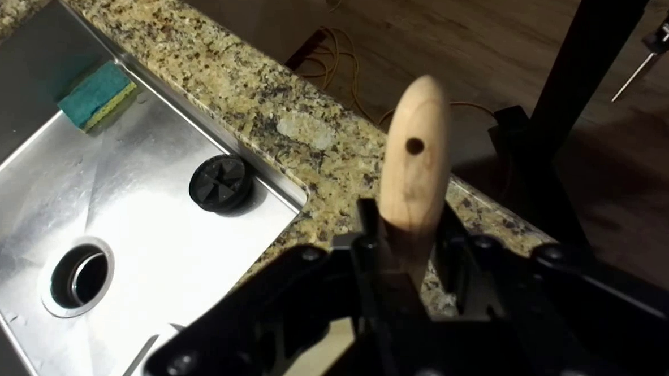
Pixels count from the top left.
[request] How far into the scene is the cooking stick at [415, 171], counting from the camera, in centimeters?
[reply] Roughly 13.7 centimeters.
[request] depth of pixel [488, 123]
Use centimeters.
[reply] It's about 127.2 centimeters away.
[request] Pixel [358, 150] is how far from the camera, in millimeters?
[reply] Looks like 383 millimeters.
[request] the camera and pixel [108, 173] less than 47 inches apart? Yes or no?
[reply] Yes
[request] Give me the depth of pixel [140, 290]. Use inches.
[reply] 21.6 inches from the camera.
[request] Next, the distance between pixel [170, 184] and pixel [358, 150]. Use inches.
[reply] Best guess: 13.5 inches.
